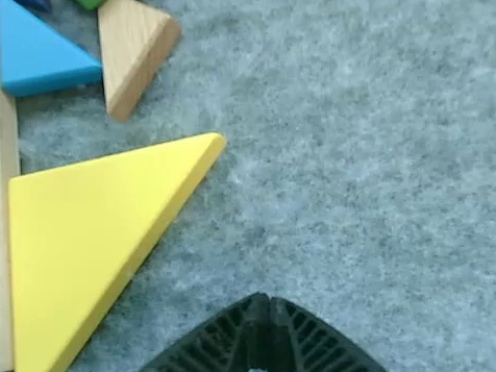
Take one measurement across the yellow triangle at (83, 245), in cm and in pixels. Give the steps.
Physical size ≈ 4.5 cm
Edges: (8, 192), (130, 279)
Size in pixels = √((130 − 8)² + (279 − 192)²) = 150 px
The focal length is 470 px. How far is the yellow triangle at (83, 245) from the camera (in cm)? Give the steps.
Distance = focal length × physical size / size in pixels = 470 × 4.5 / 150 = 14.1 cm
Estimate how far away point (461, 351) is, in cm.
12.9
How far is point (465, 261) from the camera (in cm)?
13.2
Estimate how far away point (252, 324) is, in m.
0.111
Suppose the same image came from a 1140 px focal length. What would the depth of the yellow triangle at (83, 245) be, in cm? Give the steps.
Distance = focal length × physical size / size in pixels = 1140 × 4.5 / 150 = 34.2 cm
